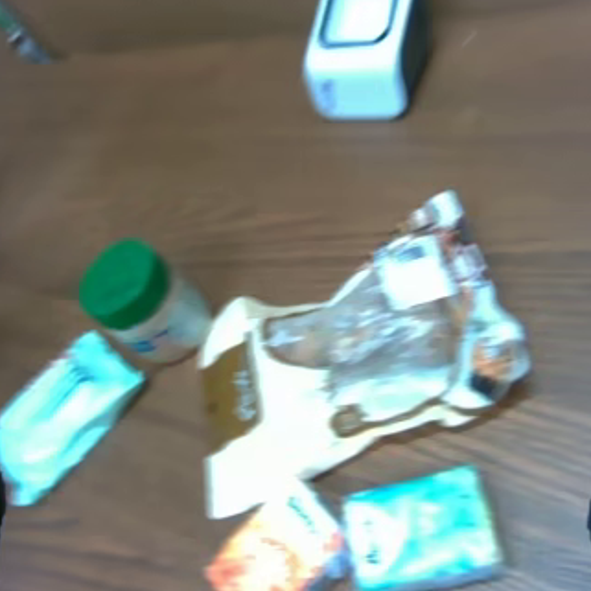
### Determine whether the jar is narrower than 50 millimetres.
no

### depth from camera for the jar
Measure in mm. Digits only.
408

### In the real world, how long is the jar, in mm? Digits only.
101

